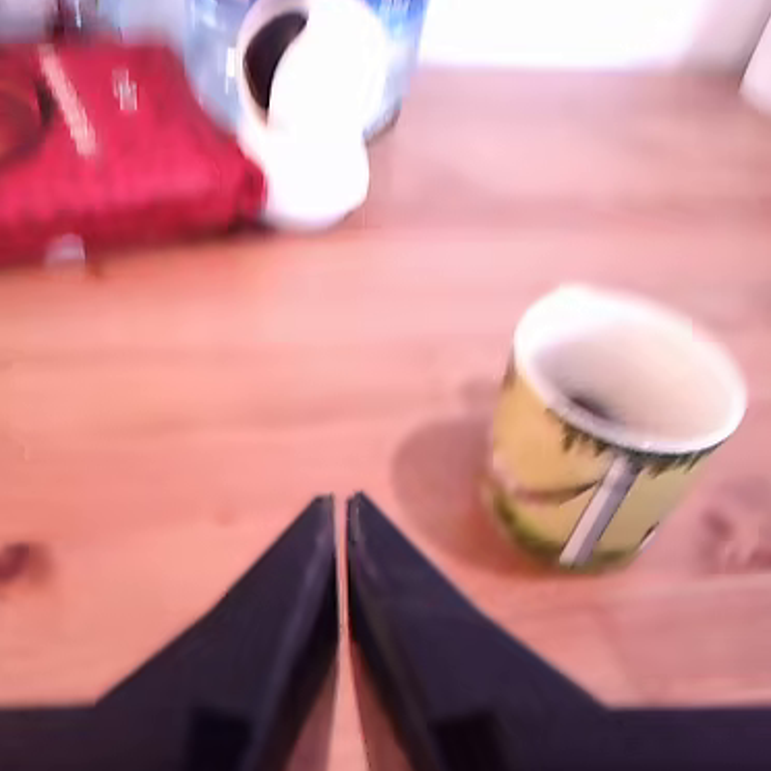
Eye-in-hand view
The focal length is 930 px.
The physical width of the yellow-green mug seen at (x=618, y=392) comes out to 0.075 meters.
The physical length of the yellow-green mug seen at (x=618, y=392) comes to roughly 0.108 meters.
